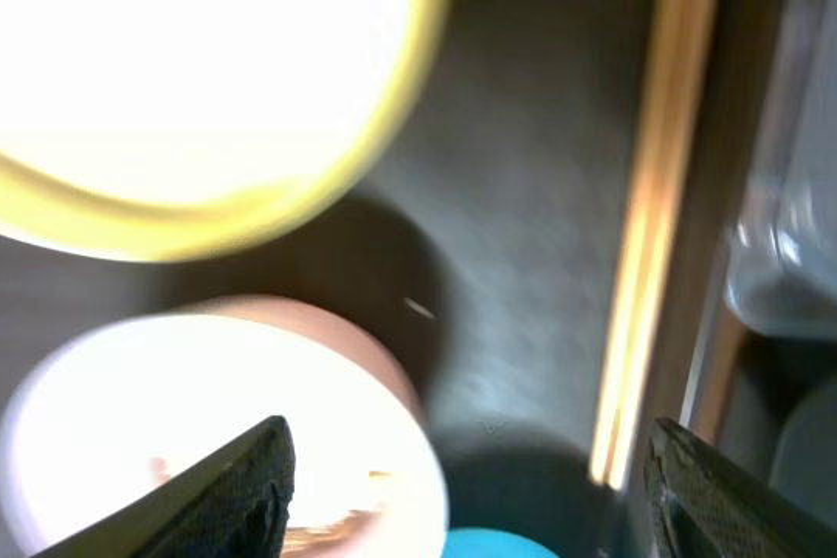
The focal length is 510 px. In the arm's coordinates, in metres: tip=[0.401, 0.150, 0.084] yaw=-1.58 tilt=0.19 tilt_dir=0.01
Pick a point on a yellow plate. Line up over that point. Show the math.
Yellow plate: at (90, 217)
Spot straight below the gripper: (465, 311)
Offset right in the picture ≈ -0.125 m
Offset up in the picture ≈ 0.035 m
Picture right, in the arm's axes = (cos(yaw), sin(yaw)) = (cos(-1.58), sin(-1.58)) = (-0.009, -1.000)
Picture up, in the arm's axes = (-sin(yaw), cos(yaw)) = (1.000, -0.009)
Move = offset right × picture right + offset up × picture up = -0.125 × (-0.009, -1.000) + 0.035 × (1.000, -0.009) = (0.036, 0.125) m
Goal = tip + move = (0.401, 0.150) + (0.036, 0.125) = (0.437, 0.275) m
Length of the move = √(0.036² + 0.125²) = 0.130 m
Lined up already (within 0.02 m)? 0.130 ≥ 0.02, so no
